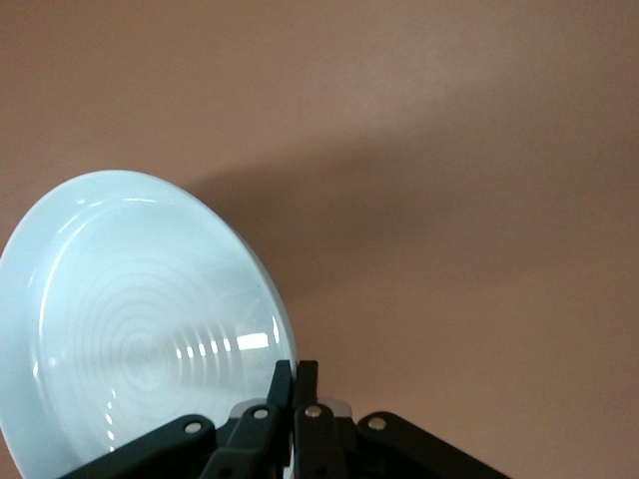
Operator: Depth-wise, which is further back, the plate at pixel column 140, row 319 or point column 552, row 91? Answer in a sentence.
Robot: Between the plate at pixel column 140, row 319 and point column 552, row 91, the greater distance from the camera belongs to point column 552, row 91.
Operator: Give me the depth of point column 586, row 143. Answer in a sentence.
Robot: In camera coordinates, point column 586, row 143 has a depth of 36.0 centimeters.
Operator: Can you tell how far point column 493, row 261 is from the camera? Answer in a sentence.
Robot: Point column 493, row 261 has a depth from the camera of 39.8 centimeters.
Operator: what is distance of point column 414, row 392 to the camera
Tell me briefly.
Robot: The depth of point column 414, row 392 is 44.8 centimeters.
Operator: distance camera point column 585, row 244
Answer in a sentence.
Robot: Seen from the camera, point column 585, row 244 lies at a depth of 38.5 centimeters.
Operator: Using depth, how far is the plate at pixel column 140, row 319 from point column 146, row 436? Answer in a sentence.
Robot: The real-world distance between the plate at pixel column 140, row 319 and point column 146, row 436 is approximately 9.4 centimeters.
